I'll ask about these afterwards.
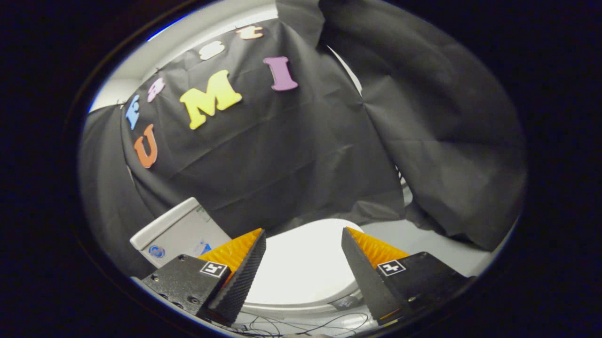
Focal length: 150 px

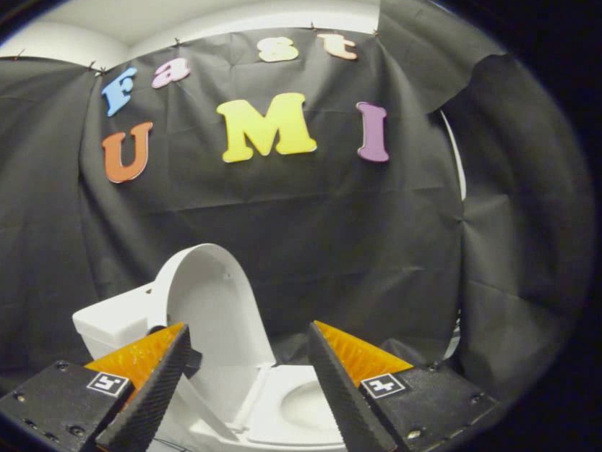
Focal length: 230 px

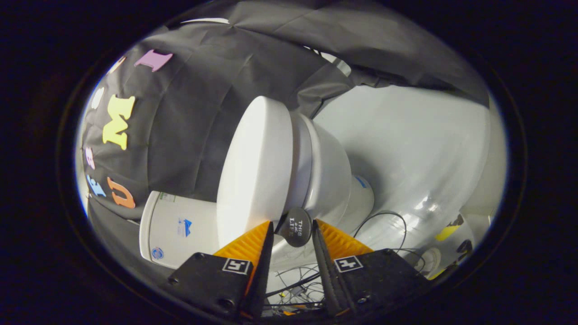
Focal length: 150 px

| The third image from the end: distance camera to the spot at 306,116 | 88.3 centimeters |
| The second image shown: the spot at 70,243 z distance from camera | 72.7 centimeters |
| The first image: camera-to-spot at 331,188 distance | 98.3 centimeters |
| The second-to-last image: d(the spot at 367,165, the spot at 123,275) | 130.4 centimeters |
